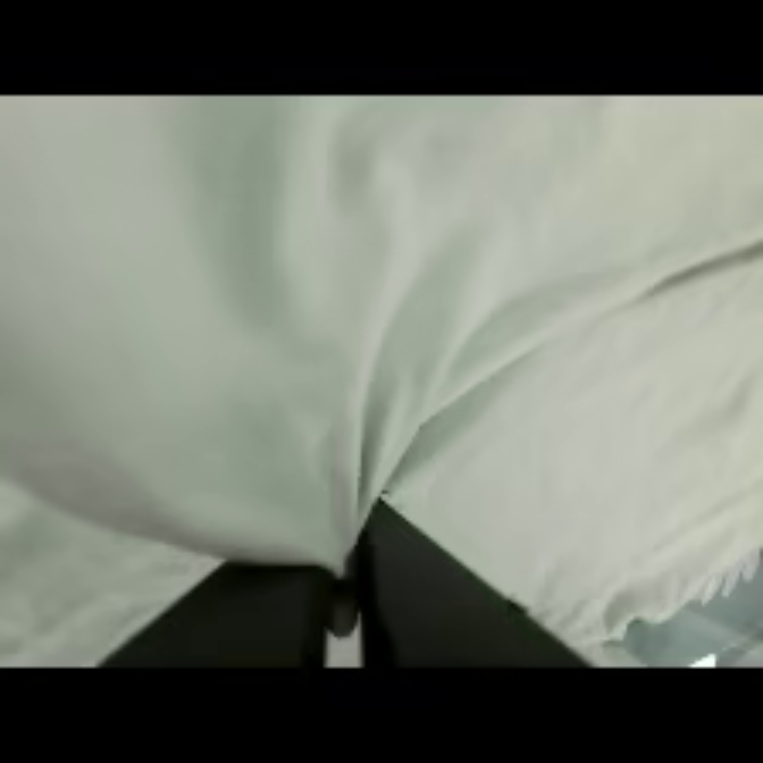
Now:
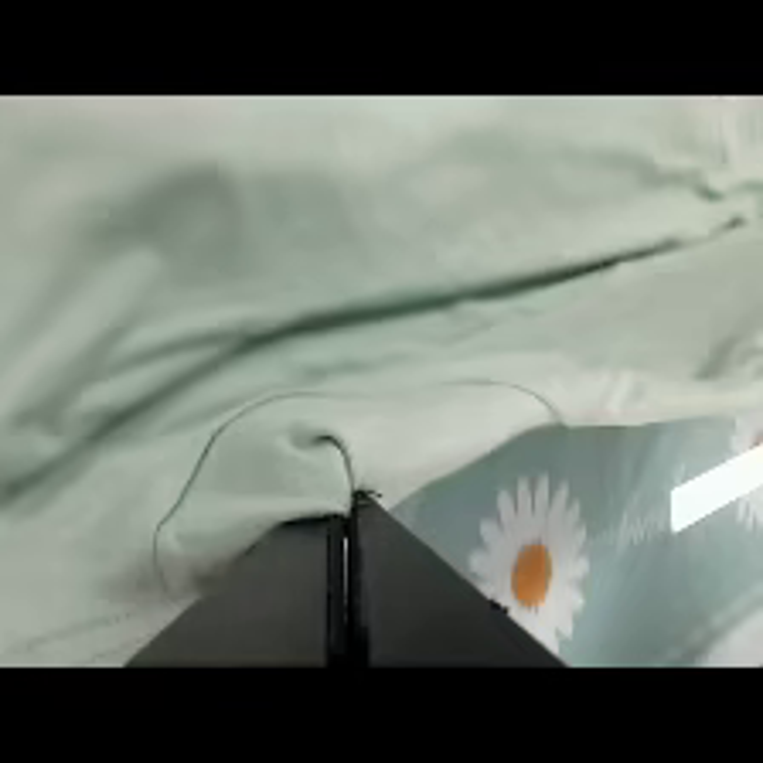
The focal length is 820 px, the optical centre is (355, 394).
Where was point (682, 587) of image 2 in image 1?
out of view
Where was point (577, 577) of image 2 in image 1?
out of view
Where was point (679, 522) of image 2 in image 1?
out of view
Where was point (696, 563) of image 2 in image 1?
out of view
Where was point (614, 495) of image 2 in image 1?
out of view
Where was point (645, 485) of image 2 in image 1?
out of view
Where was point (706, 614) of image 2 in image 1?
out of view
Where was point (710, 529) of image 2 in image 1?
out of view
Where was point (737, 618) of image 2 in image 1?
out of view
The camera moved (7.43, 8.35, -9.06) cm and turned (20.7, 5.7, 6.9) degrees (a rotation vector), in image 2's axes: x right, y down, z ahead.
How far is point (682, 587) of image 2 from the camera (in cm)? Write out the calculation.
Match in image 1: out of view, so can't triangulate
Depth ≈ 62.3 cm
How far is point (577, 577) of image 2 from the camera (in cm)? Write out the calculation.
Match in image 1: out of view, so can't triangulate
Depth ≈ 53.3 cm
